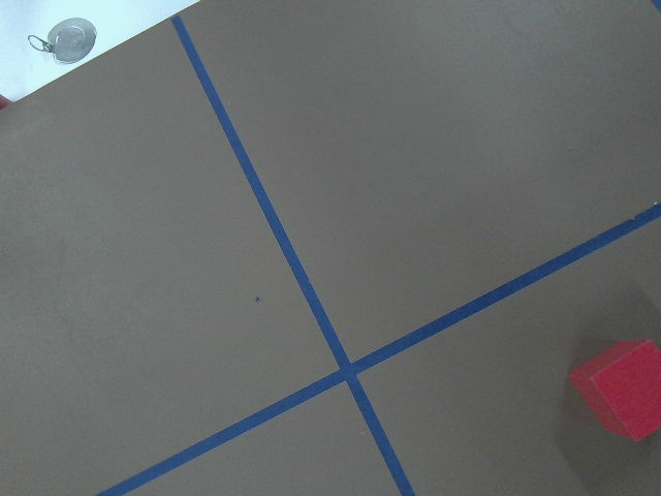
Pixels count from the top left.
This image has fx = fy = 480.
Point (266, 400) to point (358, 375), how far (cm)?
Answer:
8.1 cm
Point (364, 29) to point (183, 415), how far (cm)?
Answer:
39.6 cm
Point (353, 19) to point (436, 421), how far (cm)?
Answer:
37.9 cm
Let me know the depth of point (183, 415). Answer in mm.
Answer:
416 mm
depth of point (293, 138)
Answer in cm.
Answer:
45.3 cm
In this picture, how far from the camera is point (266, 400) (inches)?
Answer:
16.1 in
